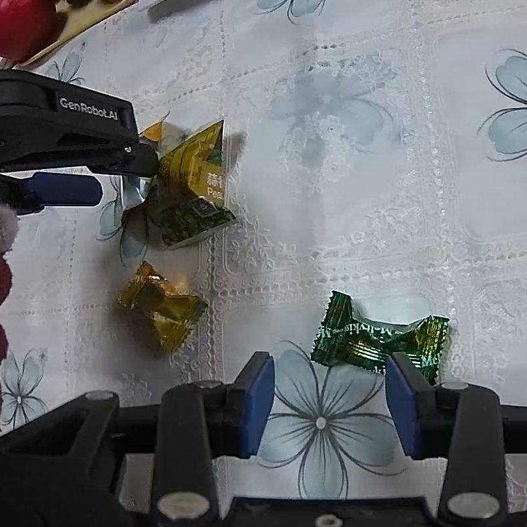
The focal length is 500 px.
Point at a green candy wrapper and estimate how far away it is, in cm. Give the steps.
Position in the image: (362, 342)
Edges: (320, 325), (441, 355)
Span in the image = sqrt((441 - 320)^2 + (355 - 325)^2) = 125 px
Physical span ≈ 5.5 cm
Distance = focal length * physical span / span in the image = 500 * 5.5 / 125 = 22.0 cm
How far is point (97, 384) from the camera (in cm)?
27.7
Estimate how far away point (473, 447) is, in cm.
7.1
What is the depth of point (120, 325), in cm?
27.9
